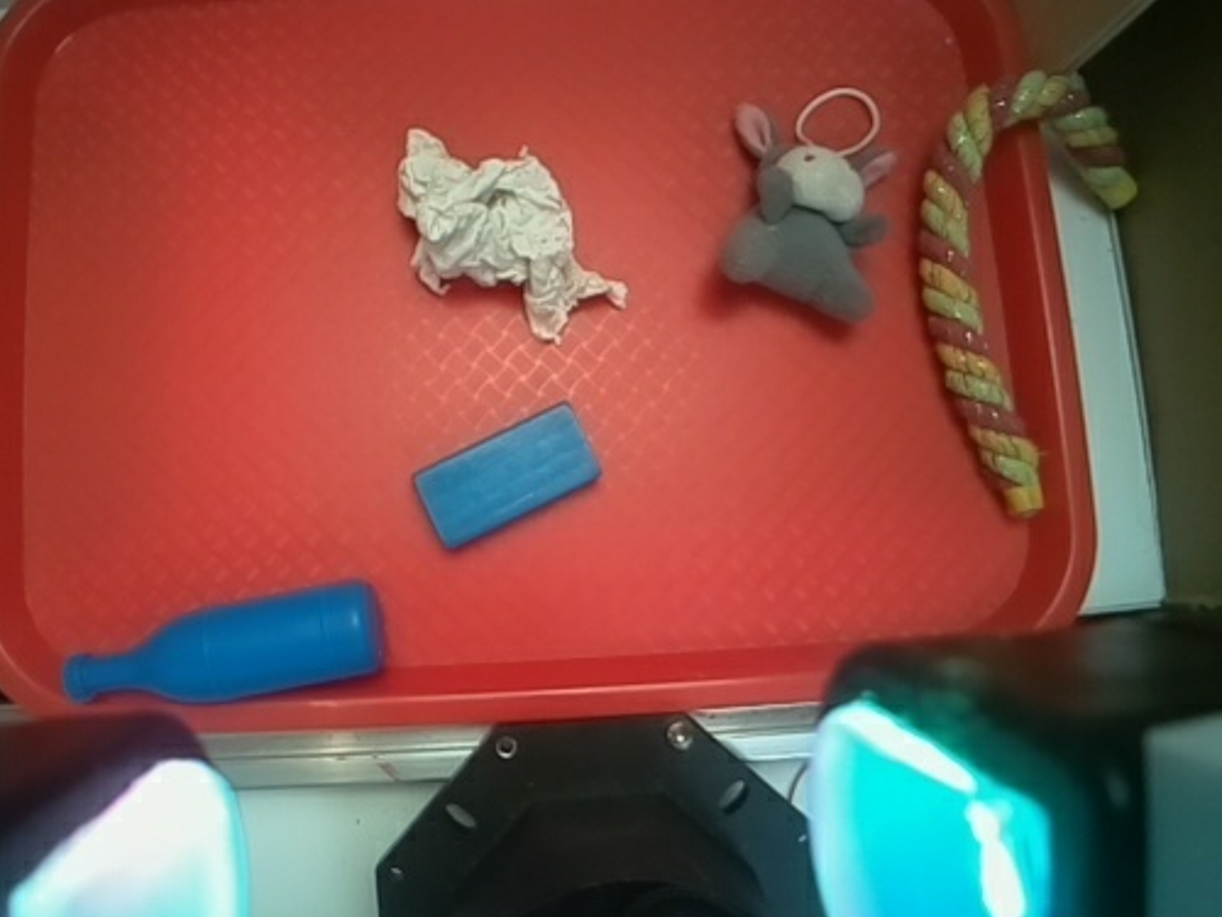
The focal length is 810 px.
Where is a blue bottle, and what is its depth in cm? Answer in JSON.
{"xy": [304, 639], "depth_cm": 25.6}
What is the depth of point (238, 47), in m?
0.30
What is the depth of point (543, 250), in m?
0.26
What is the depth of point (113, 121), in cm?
29.8
